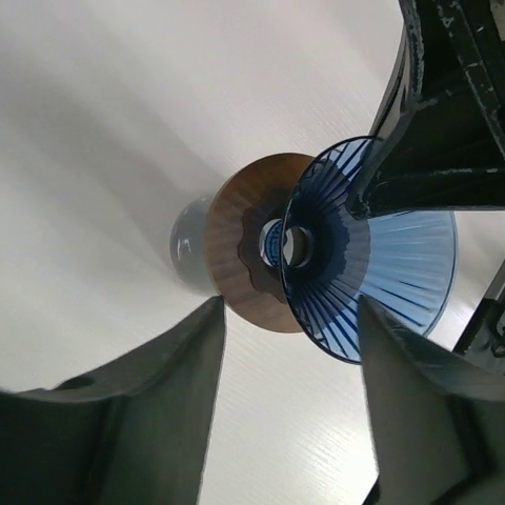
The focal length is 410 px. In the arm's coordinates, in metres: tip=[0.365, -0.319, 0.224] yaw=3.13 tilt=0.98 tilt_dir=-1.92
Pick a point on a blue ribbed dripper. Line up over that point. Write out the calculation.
Blue ribbed dripper: pixel (395, 258)
Where the gripper would land: (231, 292)
Gap right in the picture ≈ 0.073 m
Gap up in the picture ≈ 0.017 m
Picture right, in the arm's axes = (cos(yaw), sin(yaw)) = (cos(3.13), sin(3.13)) = (-1.000, 0.012)
Picture up, in the arm's axes = (-sin(yaw), cos(yaw)) = (-0.012, -1.000)
Move = gap right × picture right + gap up × picture up = 0.073 × (-1.000, 0.012) + 0.017 × (-0.012, -1.000) = (-0.073, -0.016) m
Goal = tip + move = (0.365, -0.319) + (-0.073, -0.016) = (0.292, -0.335) m
Distance to move = √((-0.073)² + (-0.016)²) = 0.075 m
Already lined up (within 0.02 m)? 0.075 ≥ 0.02, so no
